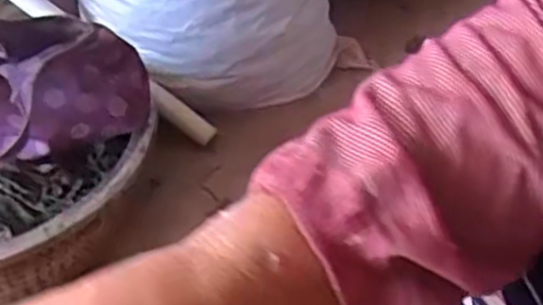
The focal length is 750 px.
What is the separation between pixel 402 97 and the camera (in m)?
0.266

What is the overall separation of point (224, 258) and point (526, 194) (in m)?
0.114

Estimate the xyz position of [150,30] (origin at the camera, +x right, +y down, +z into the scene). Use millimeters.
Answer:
(-166, -167, 1021)

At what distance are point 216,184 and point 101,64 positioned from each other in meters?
0.264

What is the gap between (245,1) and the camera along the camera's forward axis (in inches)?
40.17

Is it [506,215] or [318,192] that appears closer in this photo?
[318,192]

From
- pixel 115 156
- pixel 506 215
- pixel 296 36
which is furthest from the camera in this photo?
pixel 296 36

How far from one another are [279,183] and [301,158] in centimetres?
1.5

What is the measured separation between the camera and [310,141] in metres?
0.254

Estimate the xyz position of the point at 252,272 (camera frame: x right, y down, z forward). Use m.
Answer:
(-0.006, 0.035, 0.222)

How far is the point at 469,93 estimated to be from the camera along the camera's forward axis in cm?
26.4

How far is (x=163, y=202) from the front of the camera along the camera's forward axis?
1035mm

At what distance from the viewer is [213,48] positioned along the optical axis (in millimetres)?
1046

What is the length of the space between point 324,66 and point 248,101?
14.0 centimetres

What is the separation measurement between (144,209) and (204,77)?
0.681 feet

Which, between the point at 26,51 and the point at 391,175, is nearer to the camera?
the point at 391,175

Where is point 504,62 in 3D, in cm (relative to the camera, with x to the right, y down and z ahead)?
(8.4, -3.2, 27.1)

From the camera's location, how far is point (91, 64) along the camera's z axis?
827mm

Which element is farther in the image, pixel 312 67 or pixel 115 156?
pixel 312 67

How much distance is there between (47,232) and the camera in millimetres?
767

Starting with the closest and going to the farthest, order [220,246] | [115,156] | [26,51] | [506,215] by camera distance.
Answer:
[220,246] → [506,215] → [26,51] → [115,156]

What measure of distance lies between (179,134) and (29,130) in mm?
301

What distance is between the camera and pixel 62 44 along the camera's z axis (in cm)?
80.2
